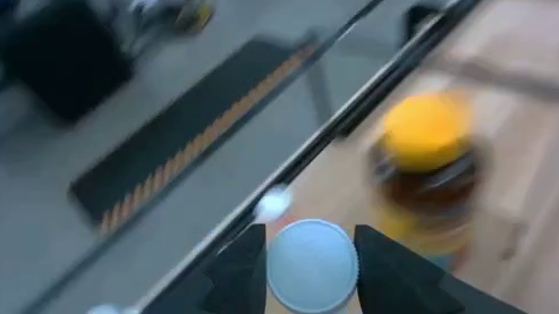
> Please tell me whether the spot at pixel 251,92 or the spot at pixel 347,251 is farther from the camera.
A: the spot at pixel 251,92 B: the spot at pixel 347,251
A: the spot at pixel 251,92
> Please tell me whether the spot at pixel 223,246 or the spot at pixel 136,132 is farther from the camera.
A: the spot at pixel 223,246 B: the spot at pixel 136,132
B: the spot at pixel 136,132
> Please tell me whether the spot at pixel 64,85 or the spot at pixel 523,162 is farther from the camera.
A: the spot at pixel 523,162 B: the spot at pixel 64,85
B: the spot at pixel 64,85
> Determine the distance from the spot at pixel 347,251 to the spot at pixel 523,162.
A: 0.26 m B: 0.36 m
B: 0.36 m
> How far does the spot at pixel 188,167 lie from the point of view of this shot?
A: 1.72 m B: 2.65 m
A: 1.72 m
